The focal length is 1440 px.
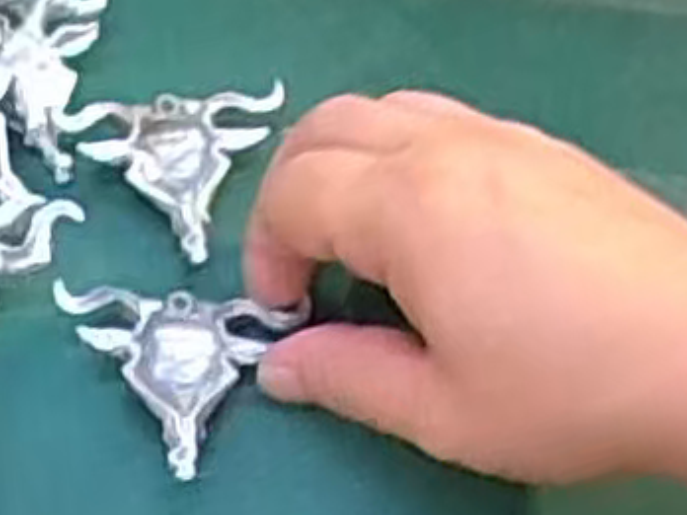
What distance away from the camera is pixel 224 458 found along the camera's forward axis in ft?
1.10

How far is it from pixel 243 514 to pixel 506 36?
0.17 metres

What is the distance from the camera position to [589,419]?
28.3 cm

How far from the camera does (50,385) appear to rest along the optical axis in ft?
1.11

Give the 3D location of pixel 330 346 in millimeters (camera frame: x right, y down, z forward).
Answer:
(-3, 20, 324)

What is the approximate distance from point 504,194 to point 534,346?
31 millimetres

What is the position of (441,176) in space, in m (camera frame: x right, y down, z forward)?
(0.019, -0.016, 0.292)

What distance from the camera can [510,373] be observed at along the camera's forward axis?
28.7cm

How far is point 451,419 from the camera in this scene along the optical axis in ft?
0.98

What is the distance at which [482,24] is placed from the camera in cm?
42.9

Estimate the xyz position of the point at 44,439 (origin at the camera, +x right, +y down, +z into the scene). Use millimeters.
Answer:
(-70, 43, 334)

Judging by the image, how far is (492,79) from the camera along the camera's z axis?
41.6 cm

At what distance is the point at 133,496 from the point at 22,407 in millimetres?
35

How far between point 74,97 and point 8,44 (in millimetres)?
23

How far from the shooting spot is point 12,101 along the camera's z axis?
1.232 ft

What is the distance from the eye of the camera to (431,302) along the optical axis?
0.29 m

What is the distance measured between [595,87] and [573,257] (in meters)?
0.14
